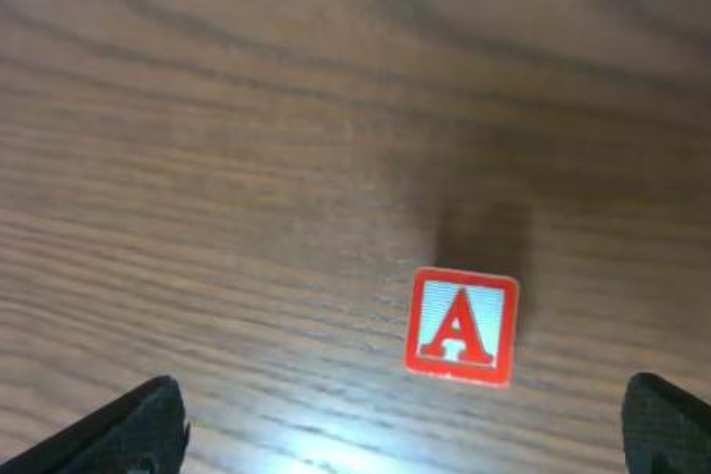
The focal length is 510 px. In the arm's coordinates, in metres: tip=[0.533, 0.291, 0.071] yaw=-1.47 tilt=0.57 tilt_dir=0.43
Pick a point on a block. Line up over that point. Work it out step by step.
Block: at (462, 325)
Going straight down, the gripper lands at: (429, 377)
Gap right in the picture ~ 0.009 m
Gap up in the picture ~ 0.014 m
Picture right, in the arm's axes = (cos(yaw), sin(yaw)) = (cos(-1.47), sin(-1.47)) = (0.101, -0.995)
Picture up, in the arm's axes = (-sin(yaw), cos(yaw)) = (0.995, 0.101)
Move = gap right * picture right + gap up * picture up = 0.009 * (0.101, -0.995) + 0.014 * (0.995, 0.101) = (0.015, -0.008) m
Goal = tip + move = (0.533, 0.291) + (0.015, -0.008) = (0.548, 0.283) m
Distance to move = sqrt(0.015**2 + (-0.008)**2) = 0.017 m
Already lined up (within 0.02 m)? 0.017 < 0.02, so yes
